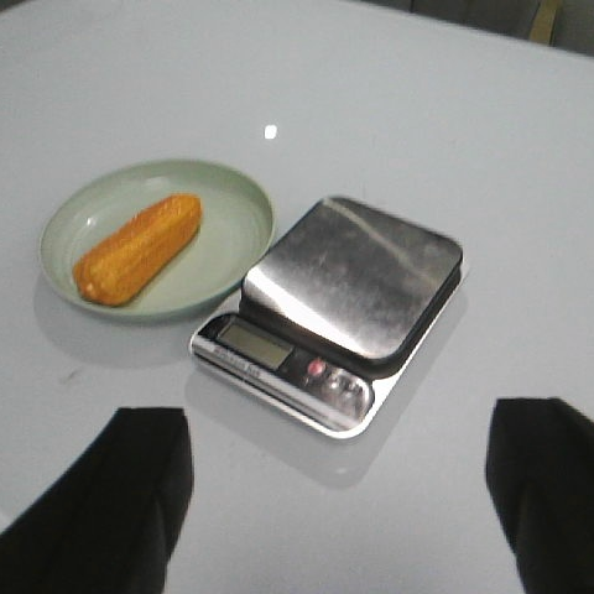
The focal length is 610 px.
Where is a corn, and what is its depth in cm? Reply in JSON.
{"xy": [121, 265], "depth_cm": 46.8}
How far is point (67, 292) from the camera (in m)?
0.469
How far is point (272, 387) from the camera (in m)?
0.409
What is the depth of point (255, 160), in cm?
64.7
